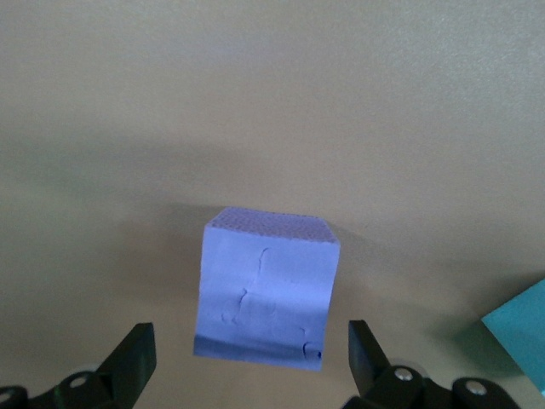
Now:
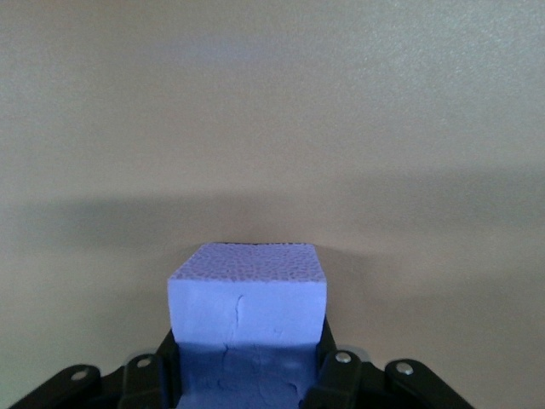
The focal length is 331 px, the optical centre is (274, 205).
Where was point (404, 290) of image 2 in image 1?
[403, 98]
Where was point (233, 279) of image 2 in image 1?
moved
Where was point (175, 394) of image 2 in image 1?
on the gripper
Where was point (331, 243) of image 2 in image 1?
[352, 20]
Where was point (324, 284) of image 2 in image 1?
moved
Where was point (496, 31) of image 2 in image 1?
out of view
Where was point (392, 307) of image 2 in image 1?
[385, 114]
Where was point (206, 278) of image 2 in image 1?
moved
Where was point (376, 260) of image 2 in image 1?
[389, 56]
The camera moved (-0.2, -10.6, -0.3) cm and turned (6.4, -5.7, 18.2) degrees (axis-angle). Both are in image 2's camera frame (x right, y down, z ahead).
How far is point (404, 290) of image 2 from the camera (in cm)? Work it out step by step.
Same point in image 1: (403, 98)
Lens distortion: small
Corrected for the turn = (403, 98) rotated by (-6.4, 5.7, -18.2) degrees = (402, 94)
Disparity in y = 94 − 290 = -196 px
Pixels from centre = 94 − 205 = -111 px
Depth = (focal length × move down − pixels from centre × move ahead) ÷ disparity = (331 × (-10.6) − (-111) × (-0.3)) ÷ (-196) = (-3508.6 − 33.3) ÷ (-196) = -3541.9 ÷ (-196) = 18.1 cm
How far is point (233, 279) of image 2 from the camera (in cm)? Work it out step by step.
Same point in image 1: it moved, so can't triangulate
Depth ≈ 12.1 cm
